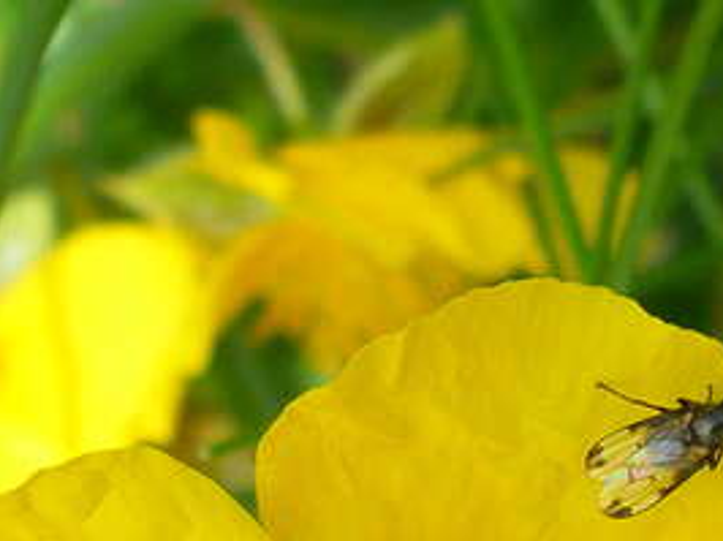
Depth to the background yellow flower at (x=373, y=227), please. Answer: 11.3 centimetres.
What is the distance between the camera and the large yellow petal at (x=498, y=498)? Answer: 9.3 centimetres.
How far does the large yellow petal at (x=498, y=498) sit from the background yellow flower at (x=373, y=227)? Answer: 2.4 centimetres.
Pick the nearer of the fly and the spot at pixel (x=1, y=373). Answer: The fly.
